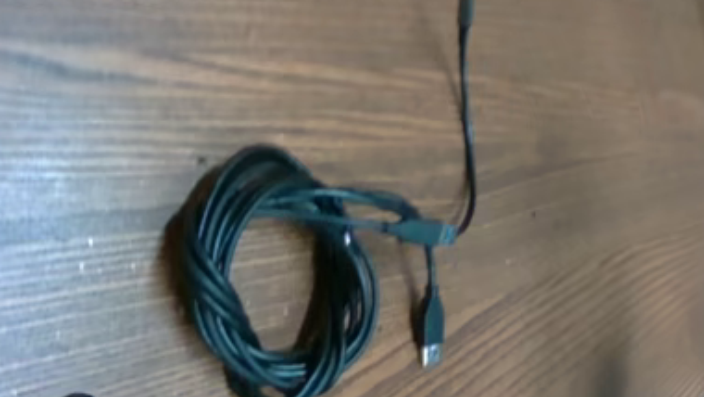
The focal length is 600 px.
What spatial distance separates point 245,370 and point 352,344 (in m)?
0.057

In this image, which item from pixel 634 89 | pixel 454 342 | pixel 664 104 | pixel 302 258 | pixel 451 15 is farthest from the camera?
pixel 664 104

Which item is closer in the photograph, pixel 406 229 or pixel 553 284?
pixel 406 229

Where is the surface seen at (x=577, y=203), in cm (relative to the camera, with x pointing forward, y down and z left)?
(51.7, 0.4, -19.9)

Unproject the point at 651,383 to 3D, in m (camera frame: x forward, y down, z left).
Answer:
(0.542, 0.175, -0.284)

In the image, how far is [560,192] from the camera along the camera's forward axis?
0.502 metres

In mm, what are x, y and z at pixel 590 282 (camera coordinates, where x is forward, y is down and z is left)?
(505, 73, -207)

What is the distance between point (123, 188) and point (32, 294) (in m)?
0.056

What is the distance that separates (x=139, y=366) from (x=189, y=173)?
3.50 inches

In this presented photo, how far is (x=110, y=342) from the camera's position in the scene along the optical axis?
25.1 centimetres

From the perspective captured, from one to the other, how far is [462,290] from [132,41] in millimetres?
243

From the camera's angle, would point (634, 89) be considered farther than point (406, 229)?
Yes

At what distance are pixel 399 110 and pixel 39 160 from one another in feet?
0.701

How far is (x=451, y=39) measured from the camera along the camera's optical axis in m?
0.443

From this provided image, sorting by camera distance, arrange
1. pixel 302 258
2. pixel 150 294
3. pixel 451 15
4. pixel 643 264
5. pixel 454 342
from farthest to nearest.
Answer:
pixel 643 264, pixel 451 15, pixel 454 342, pixel 302 258, pixel 150 294

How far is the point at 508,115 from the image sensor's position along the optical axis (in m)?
0.474

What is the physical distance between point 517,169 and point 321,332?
0.239 m

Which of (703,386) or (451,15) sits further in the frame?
(703,386)

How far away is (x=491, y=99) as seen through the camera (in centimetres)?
46.3

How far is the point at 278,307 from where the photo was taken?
30.4 centimetres

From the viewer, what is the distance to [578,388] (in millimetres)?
462

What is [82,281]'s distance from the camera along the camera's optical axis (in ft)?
0.819

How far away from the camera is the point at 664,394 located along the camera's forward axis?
55.5cm
